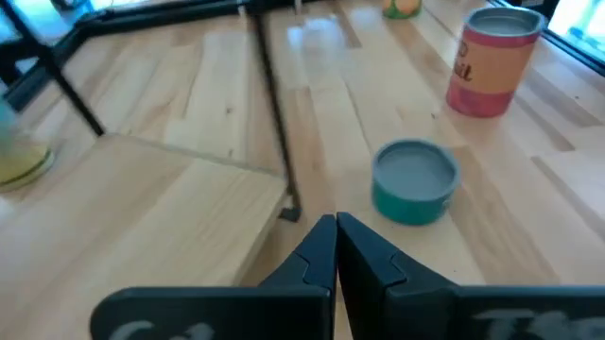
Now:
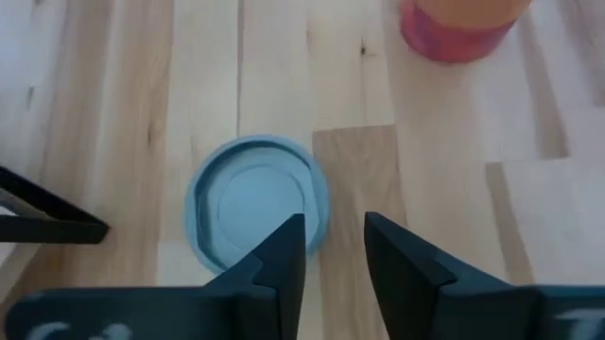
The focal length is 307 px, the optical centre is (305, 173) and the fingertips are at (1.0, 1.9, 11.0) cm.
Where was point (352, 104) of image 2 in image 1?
[437, 138]
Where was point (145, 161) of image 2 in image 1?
[315, 178]
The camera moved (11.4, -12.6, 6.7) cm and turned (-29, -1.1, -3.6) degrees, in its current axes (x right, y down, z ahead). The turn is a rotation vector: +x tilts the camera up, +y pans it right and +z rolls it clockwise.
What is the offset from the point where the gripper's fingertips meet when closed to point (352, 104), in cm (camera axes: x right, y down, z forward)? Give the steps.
In image 1: (437, 138)
Lens distortion: small
Corrected for the turn = (437, 138) rotated by (29, 1.1, 3.6) degrees = (481, -35)
Parallax in y = -35 − 104 = -139 px
Pixels from centre = -35 − 173 = -208 px
Depth = (focal length × move down − pixels from centre × move ahead) ÷ parallax = (307 × (-12.6) − (-208) × 6.7) ÷ (-139) = (-3868.2 − (-1393.6)) ÷ (-139) = -2474.6 ÷ (-139) = 17.8 cm
Right of the camera = (x − centre x) × depth ÷ focal length = (352 − 305) × 17.8 ÷ 307 = 2.7 cm
Down from the camera = (y − centre y) × depth ÷ focal length = (104 − 173) × 17.8 ÷ 307 = -4.0 cm
Offset = (right, down, depth) − fingertips = (2.7, -4.0, 17.8) − (1.0, 1.9, 11.0) = (1.7, -5.9, 6.8) cm
Between the fingers? no
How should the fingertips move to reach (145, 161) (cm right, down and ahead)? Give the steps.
In image 1: (315, 178)
Lens distortion: small
Corrected for the turn = (315, 178) rotated by (29, 1.1, 3.6) degrees = (328, 10)
Parallax in x = 328 − 145 = 183 px
Pixels from centre = 328 − 305 = 23 px
Depth = (focal length × move right − pixels from centre × move ahead) ÷ parallax = (307 × 11.4 − 23 × 6.7) ÷ 183 = (3499.8 − 154.1) ÷ 183 = 3345.7 ÷ 183 = 18.3 cm
Right of the camera = (x − centre x) × depth ÷ focal length = (145 − 305) × 18.3 ÷ 307 = -9.5 cm
Down from the camera = (y − centre y) × depth ÷ focal length = (161 − 173) × 18.3 ÷ 307 = -0.7 cm
Offset = (right, down, depth) − fingertips = (-9.5, -0.7, 18.3) − (1.0, 1.9, 11.0) = (-10.5, -2.6, 7.3) cm
Between the fingers? no
